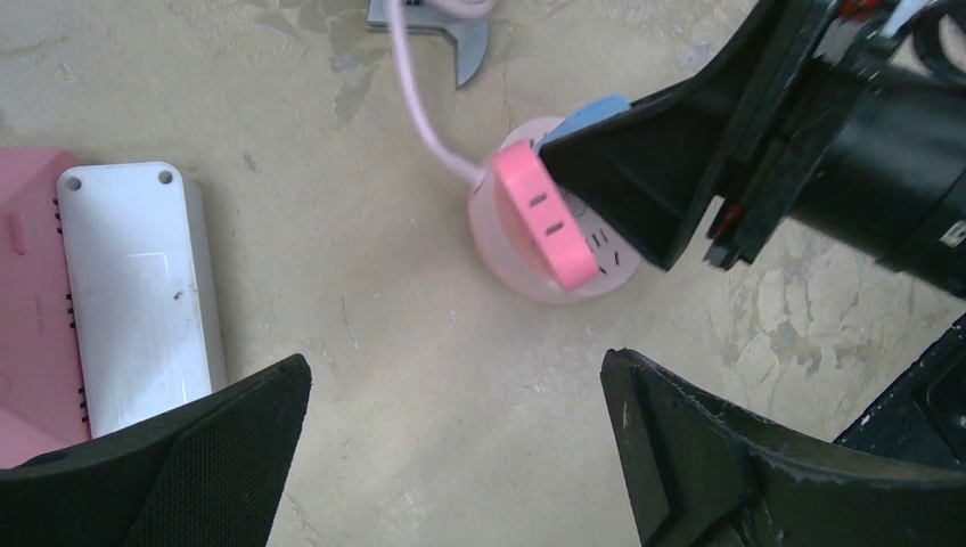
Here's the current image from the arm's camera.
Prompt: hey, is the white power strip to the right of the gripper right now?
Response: no

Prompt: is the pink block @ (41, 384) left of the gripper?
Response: yes

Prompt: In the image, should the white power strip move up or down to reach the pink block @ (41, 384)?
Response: down

